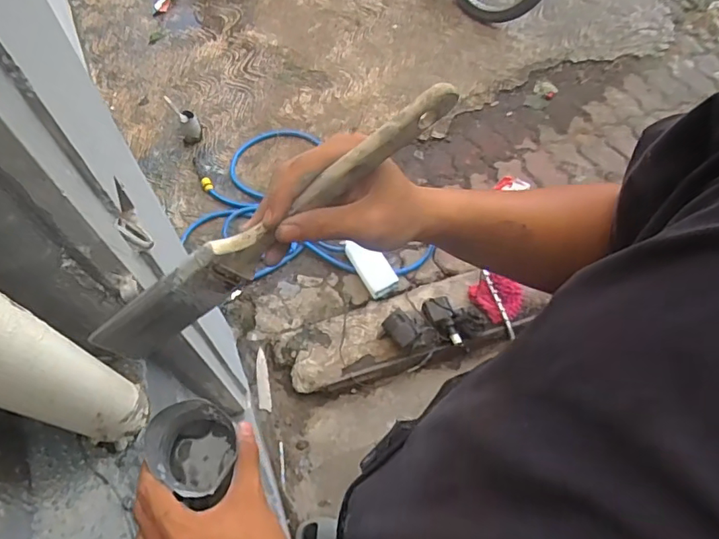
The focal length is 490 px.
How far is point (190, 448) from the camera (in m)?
0.39
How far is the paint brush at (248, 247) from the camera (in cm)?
32.0
